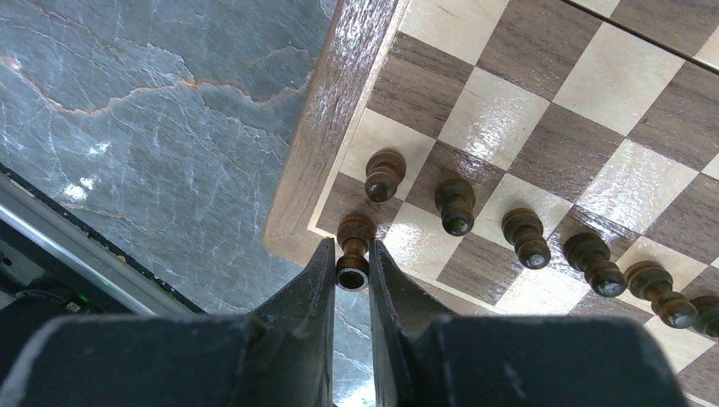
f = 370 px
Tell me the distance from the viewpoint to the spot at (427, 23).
By my estimate, the spot at (427, 23) is 12.7 cm from the camera.
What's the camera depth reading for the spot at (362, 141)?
In this image, the depth of the spot at (362, 141) is roughly 14.8 cm.
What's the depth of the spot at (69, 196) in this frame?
From the lens, the spot at (69, 196) is about 21.6 cm away.
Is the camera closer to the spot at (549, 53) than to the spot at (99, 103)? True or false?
True
